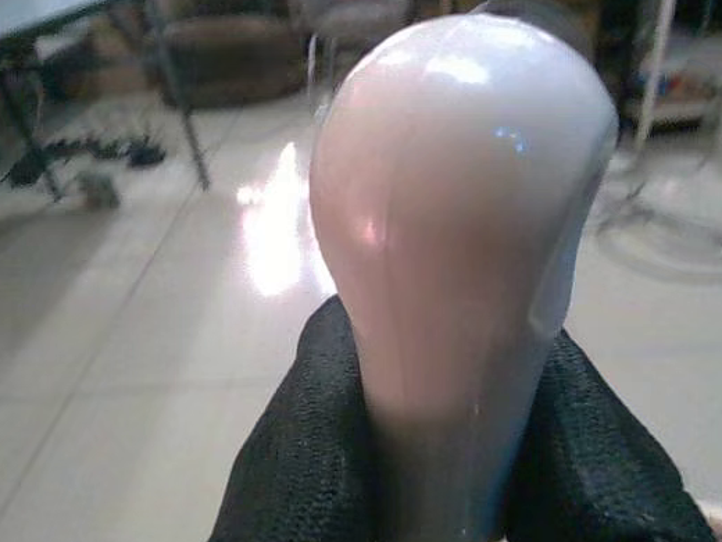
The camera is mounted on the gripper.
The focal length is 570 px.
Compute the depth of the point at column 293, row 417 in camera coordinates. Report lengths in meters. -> Approximately 0.067 m.
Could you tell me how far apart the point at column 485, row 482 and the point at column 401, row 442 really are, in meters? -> Approximately 0.013 m.
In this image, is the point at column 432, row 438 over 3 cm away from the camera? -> Yes.
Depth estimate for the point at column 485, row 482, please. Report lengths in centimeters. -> Approximately 6.7 cm.
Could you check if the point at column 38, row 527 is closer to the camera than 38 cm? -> No.
